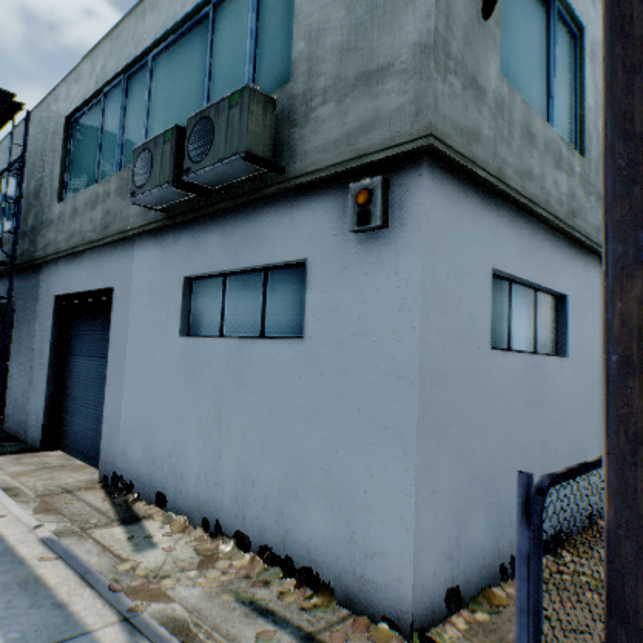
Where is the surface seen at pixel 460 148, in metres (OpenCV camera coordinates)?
(1.49, -1.90, 5.56)

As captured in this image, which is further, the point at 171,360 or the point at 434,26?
the point at 171,360

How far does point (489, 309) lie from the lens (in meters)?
6.41

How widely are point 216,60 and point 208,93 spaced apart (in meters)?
0.55

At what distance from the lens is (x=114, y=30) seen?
35.3 ft

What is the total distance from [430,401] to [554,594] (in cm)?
316

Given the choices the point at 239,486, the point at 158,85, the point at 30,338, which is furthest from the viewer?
the point at 30,338

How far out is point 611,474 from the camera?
253 centimetres

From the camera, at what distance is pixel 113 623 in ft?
15.5

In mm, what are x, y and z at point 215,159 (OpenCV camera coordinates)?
(-1420, -2132, 6355)

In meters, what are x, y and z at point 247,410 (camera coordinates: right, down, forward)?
(-1.06, 1.25, 6.83)

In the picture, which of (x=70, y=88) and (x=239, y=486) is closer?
(x=239, y=486)

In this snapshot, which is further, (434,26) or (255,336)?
(255,336)

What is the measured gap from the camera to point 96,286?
1059 centimetres

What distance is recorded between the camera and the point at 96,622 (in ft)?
15.4

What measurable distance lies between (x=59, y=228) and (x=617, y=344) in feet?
42.0

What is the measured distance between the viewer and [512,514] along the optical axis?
6.82 metres

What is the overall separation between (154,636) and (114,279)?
23.6 ft

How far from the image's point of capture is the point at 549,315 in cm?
849

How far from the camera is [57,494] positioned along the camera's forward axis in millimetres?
8538

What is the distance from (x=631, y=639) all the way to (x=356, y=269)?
160 inches

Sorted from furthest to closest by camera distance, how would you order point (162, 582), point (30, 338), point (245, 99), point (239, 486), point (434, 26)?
point (30, 338) > point (239, 486) > point (245, 99) > point (162, 582) > point (434, 26)

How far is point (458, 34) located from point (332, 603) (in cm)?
642
